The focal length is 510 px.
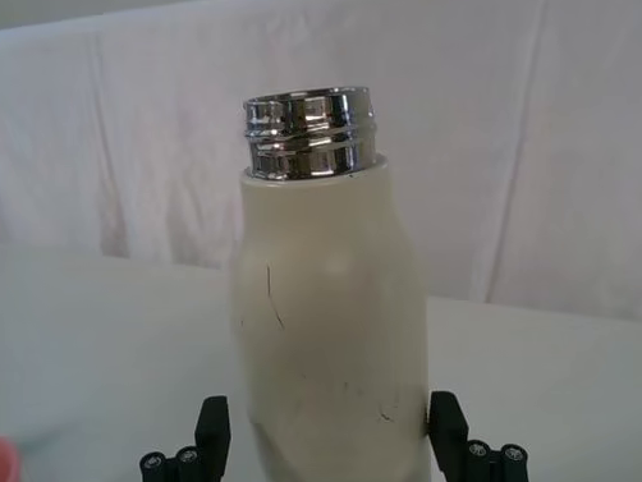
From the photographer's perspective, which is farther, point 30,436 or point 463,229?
point 463,229

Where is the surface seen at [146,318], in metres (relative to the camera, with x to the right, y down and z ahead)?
(-0.180, 0.080, 0.513)

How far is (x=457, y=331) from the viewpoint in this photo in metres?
0.453

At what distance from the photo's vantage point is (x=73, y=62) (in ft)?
2.198

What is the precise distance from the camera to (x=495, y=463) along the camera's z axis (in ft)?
0.485

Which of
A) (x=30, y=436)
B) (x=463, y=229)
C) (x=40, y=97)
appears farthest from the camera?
(x=40, y=97)

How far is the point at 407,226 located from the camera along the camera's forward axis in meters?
0.553

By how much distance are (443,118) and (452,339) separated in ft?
0.707

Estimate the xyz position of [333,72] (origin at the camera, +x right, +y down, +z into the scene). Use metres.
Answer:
(0.013, -0.178, 0.532)

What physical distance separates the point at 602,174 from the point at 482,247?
129mm

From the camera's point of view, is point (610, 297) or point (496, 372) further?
point (610, 297)

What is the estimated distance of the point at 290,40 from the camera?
540mm

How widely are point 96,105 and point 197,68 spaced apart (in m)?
0.179

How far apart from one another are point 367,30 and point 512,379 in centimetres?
35.2

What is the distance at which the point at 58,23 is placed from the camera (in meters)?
0.676

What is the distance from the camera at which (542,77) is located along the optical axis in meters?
0.454

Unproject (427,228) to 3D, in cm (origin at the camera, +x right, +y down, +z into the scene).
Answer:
(11.4, -1.4, 54.4)

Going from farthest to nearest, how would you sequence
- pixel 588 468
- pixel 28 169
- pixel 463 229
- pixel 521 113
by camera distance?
pixel 28 169 > pixel 463 229 > pixel 521 113 > pixel 588 468

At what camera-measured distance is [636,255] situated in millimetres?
473

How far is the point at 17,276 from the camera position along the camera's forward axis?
0.651m

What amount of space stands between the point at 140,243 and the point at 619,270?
0.606 meters

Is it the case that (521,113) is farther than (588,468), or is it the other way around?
(521,113)

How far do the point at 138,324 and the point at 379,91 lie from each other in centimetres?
34.1
